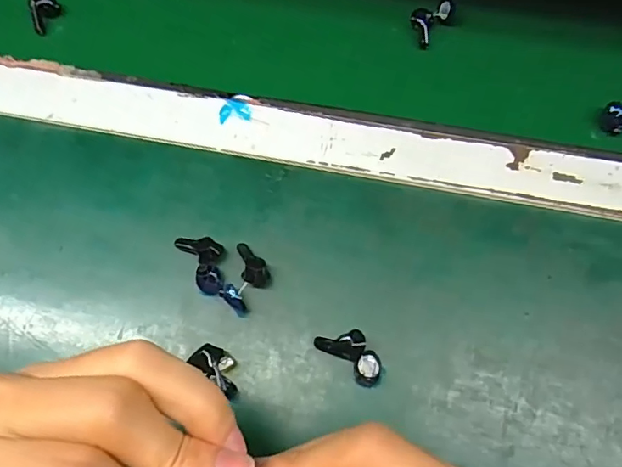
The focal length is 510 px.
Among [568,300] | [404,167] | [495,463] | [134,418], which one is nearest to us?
[134,418]

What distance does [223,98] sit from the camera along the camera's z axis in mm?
359

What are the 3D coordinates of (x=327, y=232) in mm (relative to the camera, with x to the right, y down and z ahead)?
(10, -1, 319)

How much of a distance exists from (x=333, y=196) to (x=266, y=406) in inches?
5.20

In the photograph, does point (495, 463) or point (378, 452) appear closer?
point (378, 452)

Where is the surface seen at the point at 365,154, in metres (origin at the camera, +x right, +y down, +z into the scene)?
(0.036, -0.053, 0.338)

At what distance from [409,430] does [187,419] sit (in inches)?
6.19

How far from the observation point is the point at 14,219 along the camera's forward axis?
333 mm

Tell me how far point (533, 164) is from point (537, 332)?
0.359ft

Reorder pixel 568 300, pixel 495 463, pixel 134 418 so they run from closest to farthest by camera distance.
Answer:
pixel 134 418 < pixel 495 463 < pixel 568 300

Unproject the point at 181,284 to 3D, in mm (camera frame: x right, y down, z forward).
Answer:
(-79, 31, 312)

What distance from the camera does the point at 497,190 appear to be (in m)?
0.327

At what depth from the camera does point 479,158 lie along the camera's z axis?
1.098 ft

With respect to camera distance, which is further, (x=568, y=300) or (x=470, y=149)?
(x=470, y=149)

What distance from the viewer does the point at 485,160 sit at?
0.334 m

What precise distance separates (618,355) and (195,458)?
0.246 meters

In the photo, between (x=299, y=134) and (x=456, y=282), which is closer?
(x=456, y=282)

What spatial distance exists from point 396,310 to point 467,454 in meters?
0.085

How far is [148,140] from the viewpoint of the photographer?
35.1 centimetres

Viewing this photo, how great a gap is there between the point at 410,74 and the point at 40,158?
0.951ft

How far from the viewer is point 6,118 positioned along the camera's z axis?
0.360 meters

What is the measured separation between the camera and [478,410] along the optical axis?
283mm

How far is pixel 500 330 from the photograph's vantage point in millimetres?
298
